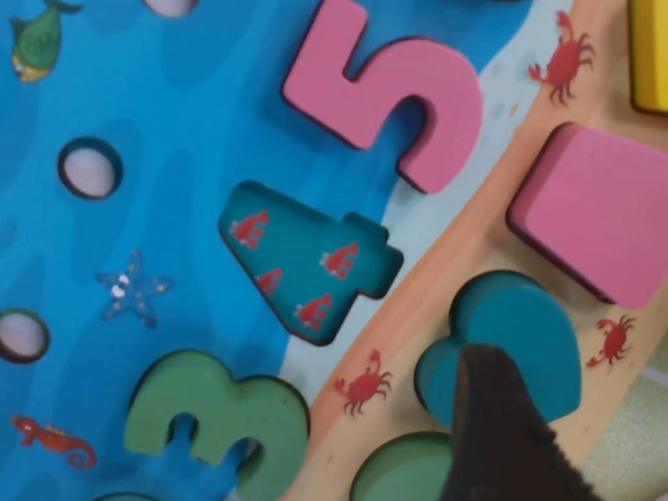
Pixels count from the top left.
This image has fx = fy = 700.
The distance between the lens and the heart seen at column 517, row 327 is 5.7 inches.
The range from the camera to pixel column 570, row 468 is 3.0 inches.
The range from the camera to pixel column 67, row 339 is 5.8 inches.
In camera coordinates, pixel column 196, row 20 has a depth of 5.2 inches.
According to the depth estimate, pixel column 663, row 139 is 5.7 inches from the camera.
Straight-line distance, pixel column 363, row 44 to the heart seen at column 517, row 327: 2.6 inches.
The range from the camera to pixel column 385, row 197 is 5.6 inches.
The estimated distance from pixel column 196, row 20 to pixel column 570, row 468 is 4.0 inches.
